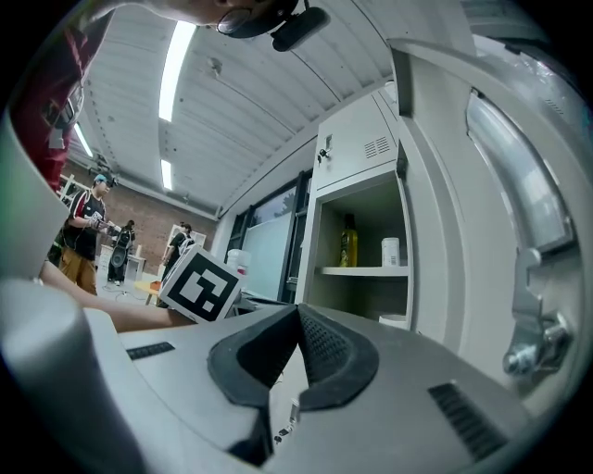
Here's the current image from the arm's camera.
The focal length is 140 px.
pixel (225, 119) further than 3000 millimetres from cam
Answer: no
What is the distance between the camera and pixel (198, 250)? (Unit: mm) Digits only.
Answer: 123
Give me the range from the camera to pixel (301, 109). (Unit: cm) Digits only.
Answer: 132.8
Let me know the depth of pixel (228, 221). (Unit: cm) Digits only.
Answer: 365.6
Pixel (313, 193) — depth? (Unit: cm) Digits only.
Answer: 45.8
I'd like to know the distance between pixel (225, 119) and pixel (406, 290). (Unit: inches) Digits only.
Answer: 99.5
